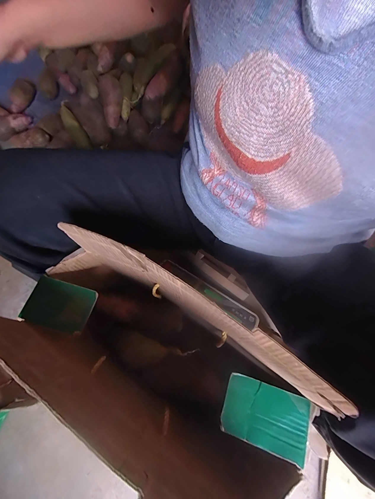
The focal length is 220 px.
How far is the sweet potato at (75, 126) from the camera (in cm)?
83.0
